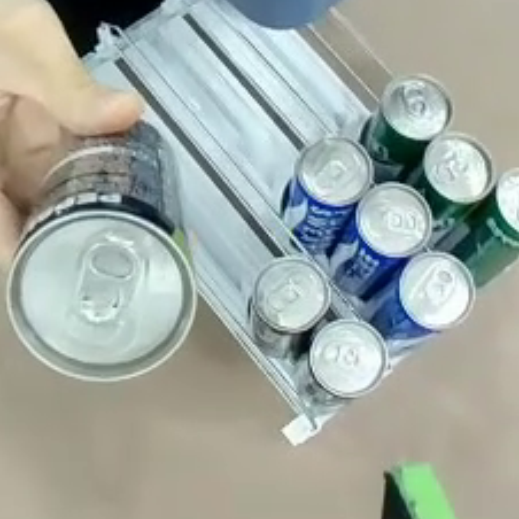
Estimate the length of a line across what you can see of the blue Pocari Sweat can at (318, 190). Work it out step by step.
Actual span ≈ 4.5 cm
Endpoints: (294, 178), (353, 208)
Apparent span = √((353 - 294)² + (208 - 178)²) = 66 px
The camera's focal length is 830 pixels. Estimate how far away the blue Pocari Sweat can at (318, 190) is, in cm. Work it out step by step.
Depth = focal length × actual span / apparent span = 830 × 4.5 / 66 = 56.6 cm
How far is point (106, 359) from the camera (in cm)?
22.9
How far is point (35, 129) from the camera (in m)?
0.323
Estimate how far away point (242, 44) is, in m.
0.728
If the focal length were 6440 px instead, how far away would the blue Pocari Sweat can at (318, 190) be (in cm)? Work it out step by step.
Depth = focal length × actual span / apparent span = 6440 × 4.5 / 66 = 439.1 cm
